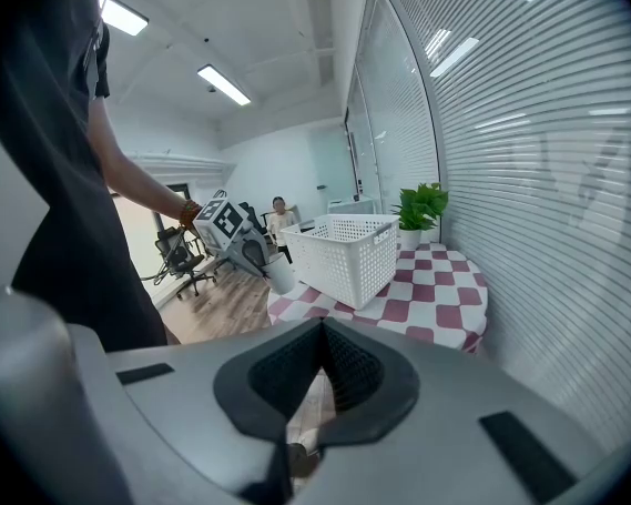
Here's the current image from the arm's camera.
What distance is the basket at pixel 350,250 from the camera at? I'd estimate 0.365 m.
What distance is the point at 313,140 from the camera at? I'd estimate 2.770 m.
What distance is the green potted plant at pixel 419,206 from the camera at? I'd estimate 0.572 m.
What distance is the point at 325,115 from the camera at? I'd estimate 2.546 m.
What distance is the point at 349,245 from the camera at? I'd estimate 0.360 m.
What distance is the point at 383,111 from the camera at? I'd estimate 0.966 m.
